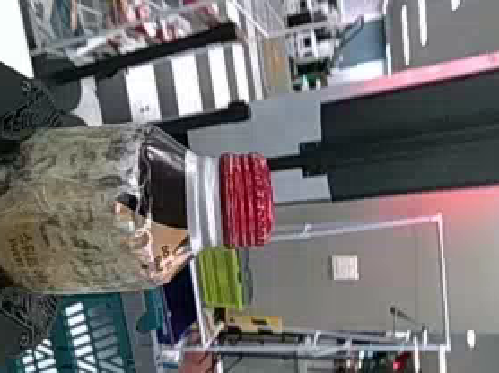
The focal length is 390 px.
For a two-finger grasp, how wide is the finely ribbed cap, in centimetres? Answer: 2.1
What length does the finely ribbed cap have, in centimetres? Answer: 3.7
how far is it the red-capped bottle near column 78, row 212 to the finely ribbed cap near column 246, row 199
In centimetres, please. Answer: 6.2
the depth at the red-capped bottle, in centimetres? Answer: 13.3
